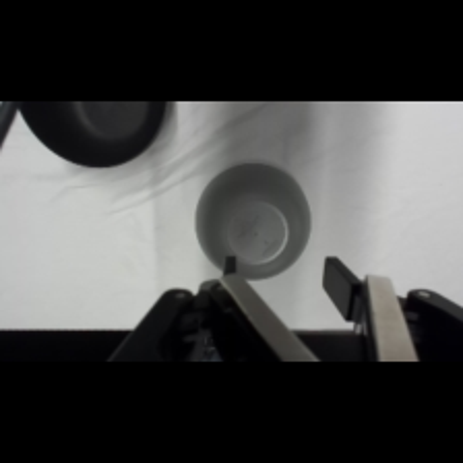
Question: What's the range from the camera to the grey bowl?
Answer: 33.7 centimetres

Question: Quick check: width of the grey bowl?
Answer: 15.9 centimetres

